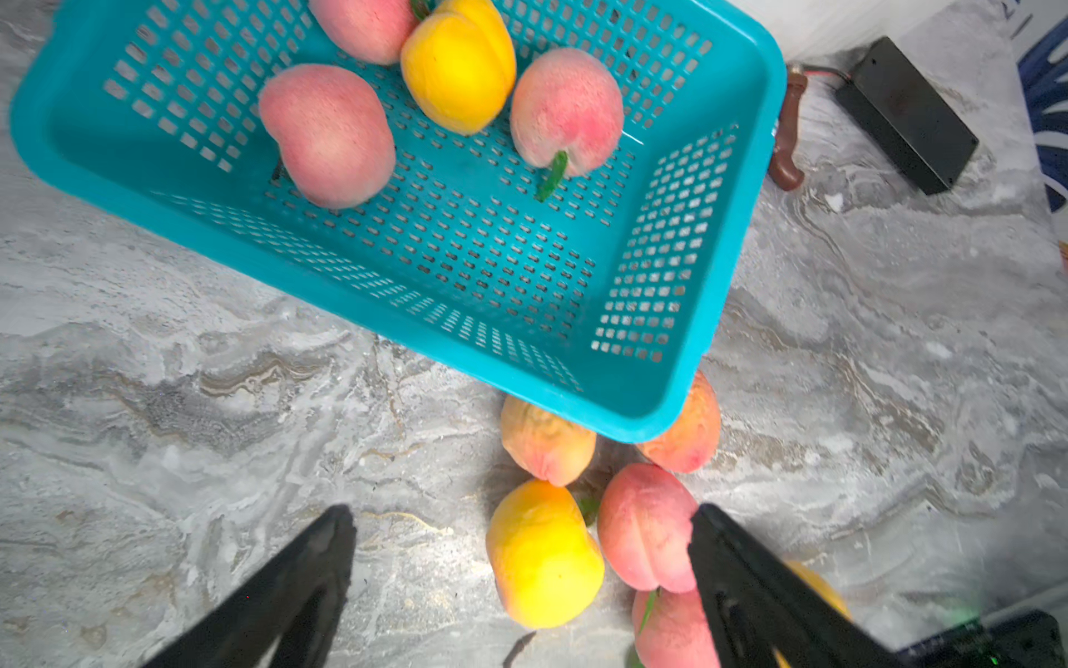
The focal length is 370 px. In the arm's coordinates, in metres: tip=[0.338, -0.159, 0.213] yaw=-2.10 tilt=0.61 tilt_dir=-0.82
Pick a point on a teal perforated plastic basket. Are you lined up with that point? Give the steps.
Teal perforated plastic basket: at (565, 298)
Spot straight below the gripper: (475, 414)
Offset right in the image ≈ 0.073 m
Offset up in the image ≈ 0.088 m
Image right, in the arm's axes = (cos(yaw), sin(yaw)) = (cos(-2.10), sin(-2.10)) = (-0.505, -0.863)
Image up, in the arm's axes = (-sin(yaw), cos(yaw)) = (0.863, -0.505)
Move = offset right × image right + offset up × image up = 0.073 × (-0.505, -0.863) + 0.088 × (0.863, -0.505) = (0.039, -0.107) m
New position = tip + move = (0.338, -0.159) + (0.039, -0.107) = (0.377, -0.266) m
Length of the move = √(0.039² + (-0.107)²) = 0.114 m
Lined up (within 0.02 m)? 0.114 ≥ 0.02, so no
